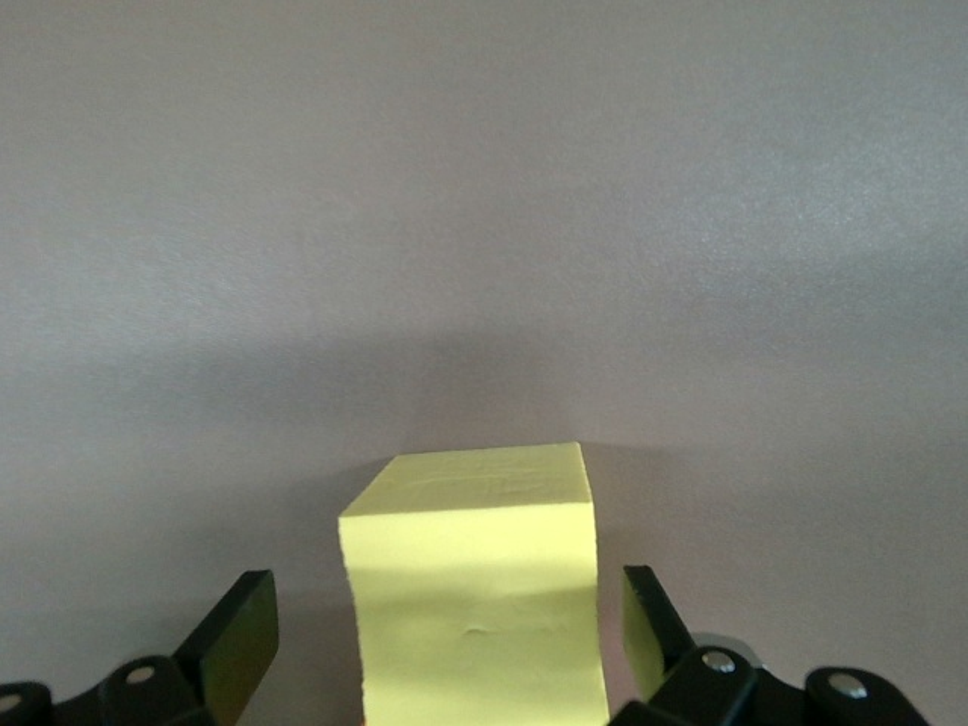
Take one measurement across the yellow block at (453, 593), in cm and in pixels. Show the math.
Actual span: about 5.7 cm
Endpoints: (356, 600), (595, 583)
Span in pixels = sqrt((595 - 356)^2 + (600 - 583)^2) = 240 px
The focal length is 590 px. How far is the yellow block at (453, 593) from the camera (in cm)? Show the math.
Distance = focal length * actual span / span in pixels = 590 * 5.7 / 240 = 14.0 cm
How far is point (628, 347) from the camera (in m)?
0.189
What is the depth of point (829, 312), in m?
0.181
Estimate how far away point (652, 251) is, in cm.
18.5
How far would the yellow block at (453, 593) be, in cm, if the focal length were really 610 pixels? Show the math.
Distance = focal length * actual span / span in pixels = 610 * 5.7 / 240 = 14.5 cm
